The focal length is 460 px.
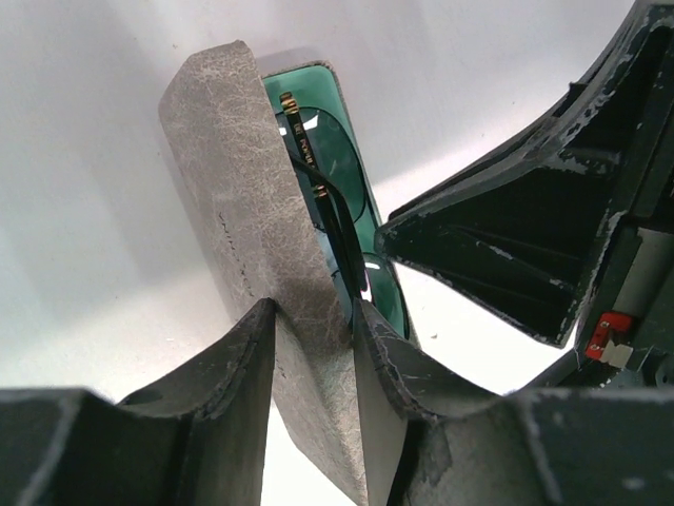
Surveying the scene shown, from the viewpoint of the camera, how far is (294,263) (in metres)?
0.133

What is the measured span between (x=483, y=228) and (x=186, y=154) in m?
0.108

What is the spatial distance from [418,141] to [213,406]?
0.707ft

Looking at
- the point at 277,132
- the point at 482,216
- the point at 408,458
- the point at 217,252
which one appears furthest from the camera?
the point at 217,252

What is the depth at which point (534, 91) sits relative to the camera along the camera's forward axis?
292mm

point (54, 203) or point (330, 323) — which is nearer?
point (330, 323)

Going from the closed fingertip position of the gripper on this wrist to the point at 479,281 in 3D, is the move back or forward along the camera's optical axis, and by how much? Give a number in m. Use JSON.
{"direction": "forward", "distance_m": 0.020}

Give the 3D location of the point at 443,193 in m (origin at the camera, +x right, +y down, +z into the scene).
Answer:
(0.039, -0.022, 0.168)

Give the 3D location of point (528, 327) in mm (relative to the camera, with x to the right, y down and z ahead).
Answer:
(65, 25, 156)

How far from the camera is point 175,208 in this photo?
7.76 inches

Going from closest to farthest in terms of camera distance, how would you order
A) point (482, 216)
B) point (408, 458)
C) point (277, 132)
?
point (408, 458), point (277, 132), point (482, 216)

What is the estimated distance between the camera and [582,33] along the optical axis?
30.9 cm

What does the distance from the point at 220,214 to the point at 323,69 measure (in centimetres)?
9.6

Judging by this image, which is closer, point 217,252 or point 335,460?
point 335,460

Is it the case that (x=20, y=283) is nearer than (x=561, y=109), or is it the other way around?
(x=561, y=109)

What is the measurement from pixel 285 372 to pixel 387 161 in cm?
13.1

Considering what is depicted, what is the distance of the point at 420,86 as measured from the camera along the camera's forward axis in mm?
252

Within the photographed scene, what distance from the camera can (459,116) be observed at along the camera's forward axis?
0.266 meters

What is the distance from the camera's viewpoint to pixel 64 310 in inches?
7.07

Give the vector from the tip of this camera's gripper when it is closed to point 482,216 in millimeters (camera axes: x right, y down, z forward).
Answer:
(58, -31, 8)

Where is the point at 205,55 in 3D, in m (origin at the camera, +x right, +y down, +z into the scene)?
(-0.036, -0.054, 0.122)

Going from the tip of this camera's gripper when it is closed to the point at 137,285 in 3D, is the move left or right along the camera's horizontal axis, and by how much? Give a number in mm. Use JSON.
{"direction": "left", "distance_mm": 78}

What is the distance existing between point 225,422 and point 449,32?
0.256 meters

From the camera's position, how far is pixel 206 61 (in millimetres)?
121

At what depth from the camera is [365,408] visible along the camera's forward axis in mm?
104

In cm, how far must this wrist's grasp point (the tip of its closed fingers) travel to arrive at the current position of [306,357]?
1.7

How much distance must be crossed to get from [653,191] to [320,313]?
3.67 inches
